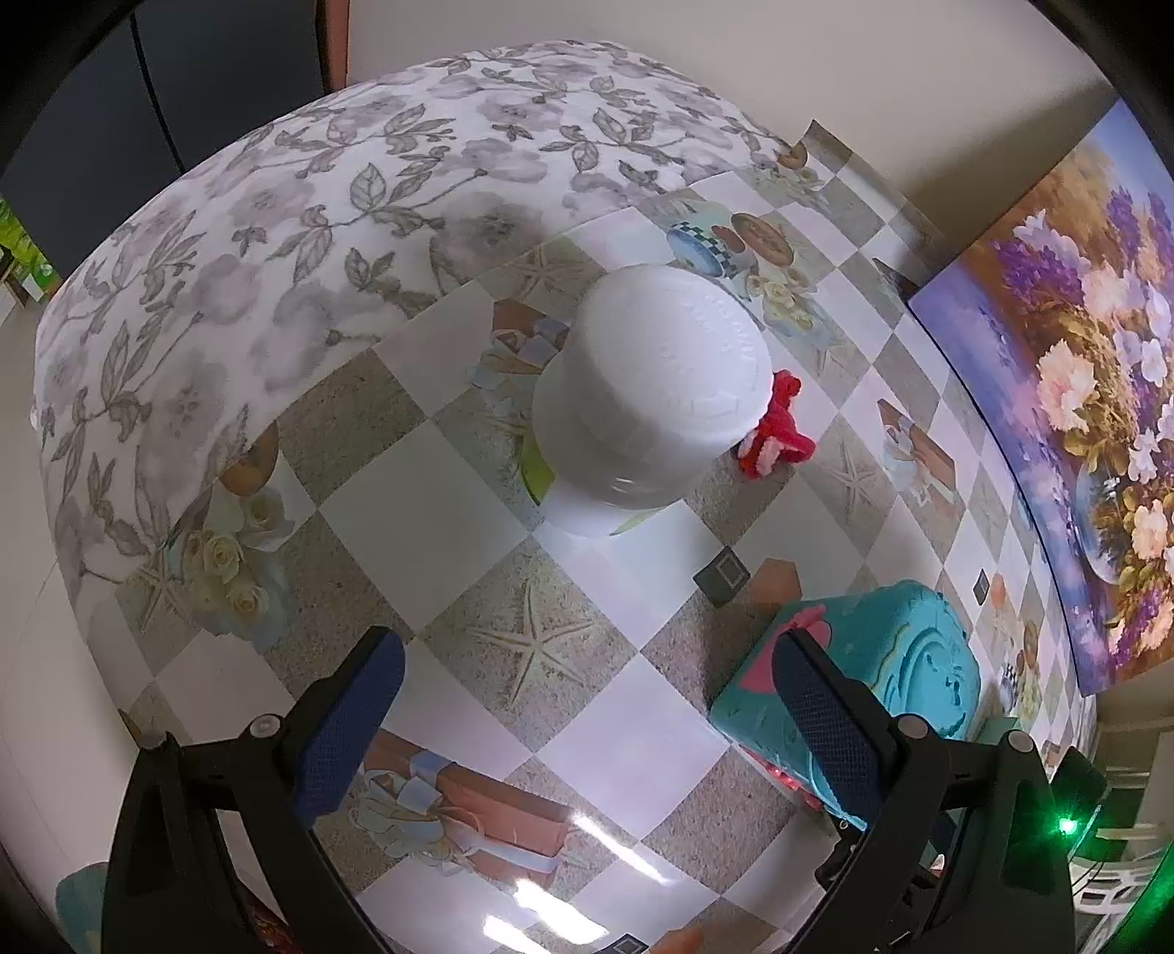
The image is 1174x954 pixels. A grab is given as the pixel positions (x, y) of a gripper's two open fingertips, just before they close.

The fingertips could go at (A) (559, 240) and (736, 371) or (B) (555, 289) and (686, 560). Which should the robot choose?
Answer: B

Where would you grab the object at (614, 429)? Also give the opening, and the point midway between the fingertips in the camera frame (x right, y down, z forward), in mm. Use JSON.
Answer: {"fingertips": [[529, 332], [738, 478]], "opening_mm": 73, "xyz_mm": [14, -28, 123]}

